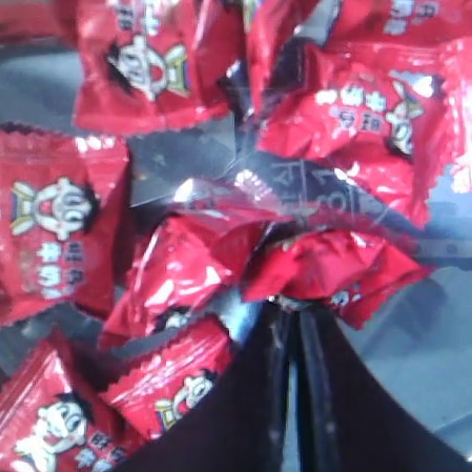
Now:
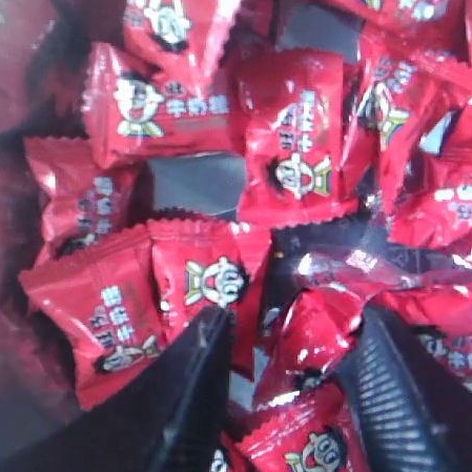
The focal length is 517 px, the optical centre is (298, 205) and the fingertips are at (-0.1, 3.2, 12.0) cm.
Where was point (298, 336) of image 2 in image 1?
[163, 268]
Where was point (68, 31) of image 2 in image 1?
out of view
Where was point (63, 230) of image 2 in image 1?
out of view
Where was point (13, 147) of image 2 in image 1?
out of view
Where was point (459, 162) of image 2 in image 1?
[347, 59]
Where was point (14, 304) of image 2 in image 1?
out of view
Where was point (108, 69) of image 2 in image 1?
out of view
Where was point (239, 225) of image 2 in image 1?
[86, 140]
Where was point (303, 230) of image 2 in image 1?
[166, 145]
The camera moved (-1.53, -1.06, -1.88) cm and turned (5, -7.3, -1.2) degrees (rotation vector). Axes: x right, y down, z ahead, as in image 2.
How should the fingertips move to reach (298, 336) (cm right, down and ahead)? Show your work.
Match in image 1: (163, 268)
Lens distortion: small
Corrected for the turn = (163, 268) rotated by (-5, 7.3, 1.2) degrees = (228, 310)
Shift in x = 228 − 298 = -70 px
Pixels from centre = 228 − 298 = -70 px
Depth = (focal length × move right − pixels from centre × move ahead) ÷ shift = (517 × (-1.53) − (-70) × (-1.88)) ÷ (-70) = (-791.01 − 131.6) ÷ (-70) = -922.61 ÷ (-70) = 13.2 cm
Right of the camera = (x − centre x) × depth ÷ focal length = (298 − 298) × 13.2 ÷ 517 = 0.0 cm
Down from the camera = (y − centre y) × depth ÷ focal length = (336 − 205) × 13.2 ÷ 517 = 3.3 cm
From the fingertips = (right, down, depth) − fingertips = (0.0, 3.3, 13.2) − (-0.1, 3.2, 12.0) = (0.1, 0.1, 1.2) cm
Between the fingers? maybe
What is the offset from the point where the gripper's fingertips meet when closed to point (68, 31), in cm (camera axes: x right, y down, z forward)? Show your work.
Match in image 1: out of view, so can't triangulate
Depth by eye ≈ 12.2 cm
Right of the camera = (x − centre x) × depth ÷ focal length = (68 − 298) × 12.2 ÷ 517 = -5.4 cm
Down from the camera = (y − centre y) × depth ÷ focal length = (31 − 205) × 12.2 ÷ 517 = -4.1 cm
From the fingertips = (right, down, depth) − fingertips = (-5.4, -4.1, 12.2) − (-0.1, 3.2, 12.0) = (-5.3, -7.3, 0.2) cm
Between the fingers? no
